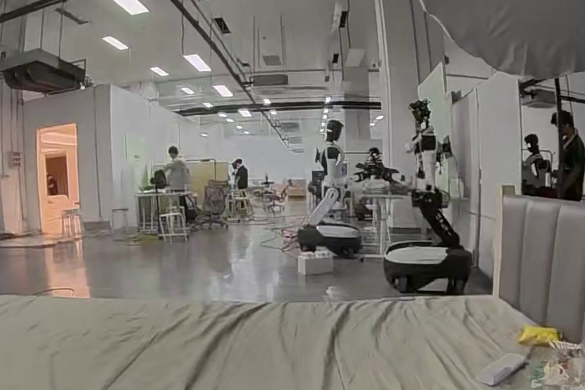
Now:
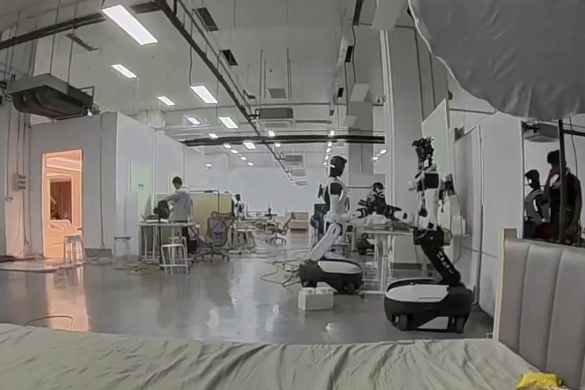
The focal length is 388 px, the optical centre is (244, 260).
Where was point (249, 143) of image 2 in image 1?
[244, 111]
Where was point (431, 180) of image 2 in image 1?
[429, 142]
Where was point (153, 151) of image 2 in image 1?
[148, 122]
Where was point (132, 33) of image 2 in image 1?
[122, 4]
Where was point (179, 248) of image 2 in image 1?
[177, 217]
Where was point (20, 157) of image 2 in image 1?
[14, 134]
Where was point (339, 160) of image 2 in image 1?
[335, 124]
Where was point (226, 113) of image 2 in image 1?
[220, 81]
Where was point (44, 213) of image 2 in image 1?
[41, 189]
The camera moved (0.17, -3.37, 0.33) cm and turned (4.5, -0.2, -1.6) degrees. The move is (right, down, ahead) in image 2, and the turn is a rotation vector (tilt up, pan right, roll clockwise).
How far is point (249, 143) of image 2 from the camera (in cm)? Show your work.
In image 1: (244, 111)
Lens distortion: too large to triangulate
Depth ≈ 770.2 cm
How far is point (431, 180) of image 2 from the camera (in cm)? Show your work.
In image 1: (429, 142)
Lens distortion: too large to triangulate
Depth ≈ 265.6 cm
